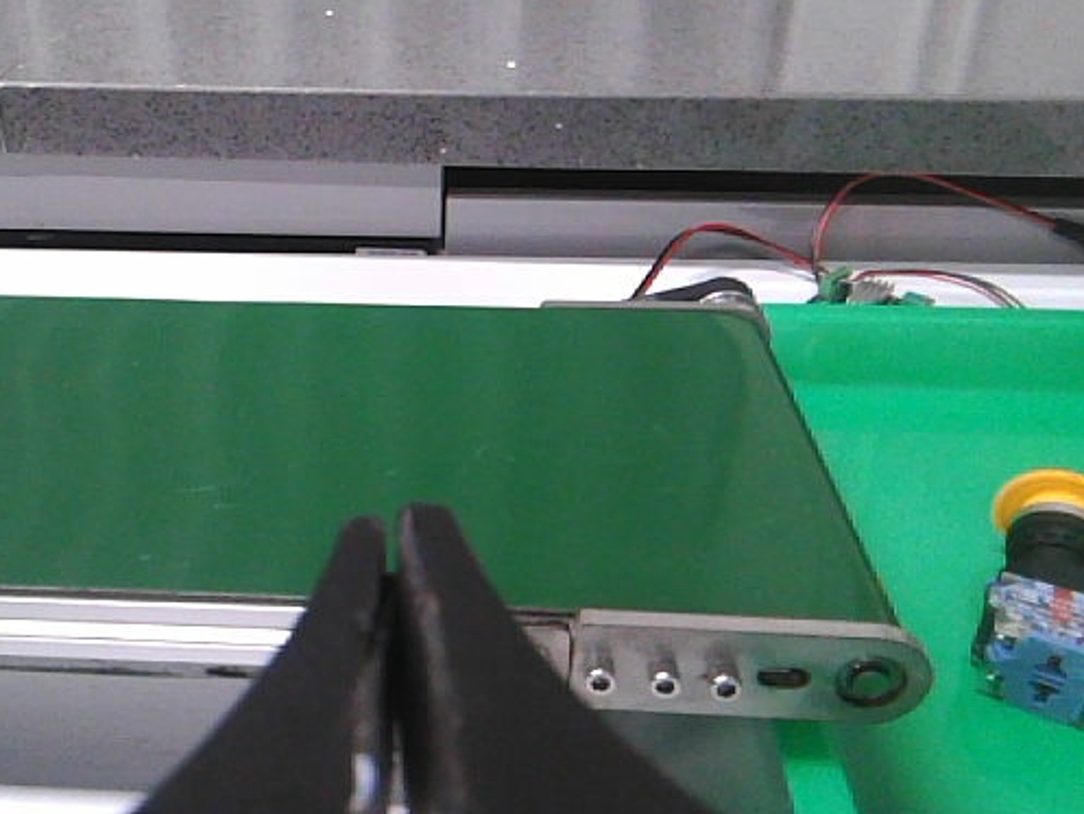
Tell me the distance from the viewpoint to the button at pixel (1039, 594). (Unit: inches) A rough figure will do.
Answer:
~12 in
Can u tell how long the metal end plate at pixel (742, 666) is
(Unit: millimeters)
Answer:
~83 mm
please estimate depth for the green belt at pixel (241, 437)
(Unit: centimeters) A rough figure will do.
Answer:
~32 cm
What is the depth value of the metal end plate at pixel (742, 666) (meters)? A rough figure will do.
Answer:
~0.25 m
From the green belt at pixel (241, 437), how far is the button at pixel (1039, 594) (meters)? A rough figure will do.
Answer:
~0.23 m
